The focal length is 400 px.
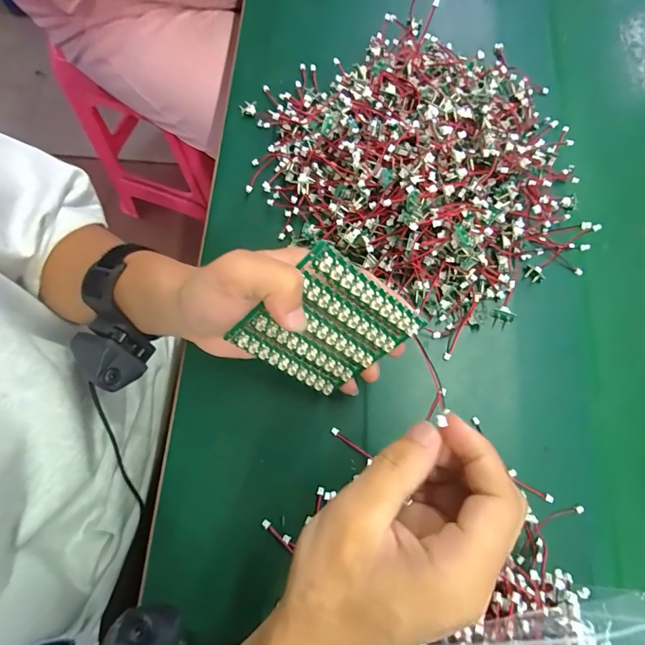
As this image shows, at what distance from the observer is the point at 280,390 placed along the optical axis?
0.304 metres

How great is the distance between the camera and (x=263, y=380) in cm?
30.6

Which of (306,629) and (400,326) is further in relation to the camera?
(400,326)

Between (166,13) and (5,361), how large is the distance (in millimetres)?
523

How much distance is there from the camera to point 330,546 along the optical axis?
0.535 feet

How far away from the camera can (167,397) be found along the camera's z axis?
1.360 ft

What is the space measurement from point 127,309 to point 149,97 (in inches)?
18.31

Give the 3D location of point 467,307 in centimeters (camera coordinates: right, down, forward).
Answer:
(11.0, -1.1, 30.4)

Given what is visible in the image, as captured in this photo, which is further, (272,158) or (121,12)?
(121,12)

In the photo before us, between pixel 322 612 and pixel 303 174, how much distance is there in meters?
0.282

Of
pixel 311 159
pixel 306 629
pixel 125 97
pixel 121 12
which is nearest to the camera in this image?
pixel 306 629

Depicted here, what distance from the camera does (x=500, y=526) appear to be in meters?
0.153

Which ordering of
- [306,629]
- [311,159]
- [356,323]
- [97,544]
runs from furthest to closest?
[97,544] > [311,159] > [356,323] > [306,629]

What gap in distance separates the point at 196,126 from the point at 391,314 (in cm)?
53.2

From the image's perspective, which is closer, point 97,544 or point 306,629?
point 306,629

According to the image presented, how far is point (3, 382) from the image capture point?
26.2cm

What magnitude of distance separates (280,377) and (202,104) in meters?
0.486

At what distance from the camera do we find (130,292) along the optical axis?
0.865 feet

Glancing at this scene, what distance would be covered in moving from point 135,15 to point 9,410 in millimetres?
544

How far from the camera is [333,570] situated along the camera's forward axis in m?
0.159

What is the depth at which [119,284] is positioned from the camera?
0.880ft

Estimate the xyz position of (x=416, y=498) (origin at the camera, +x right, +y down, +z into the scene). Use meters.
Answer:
(0.048, 0.090, 0.205)

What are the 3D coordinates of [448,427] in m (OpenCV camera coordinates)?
(0.058, 0.048, 0.183)
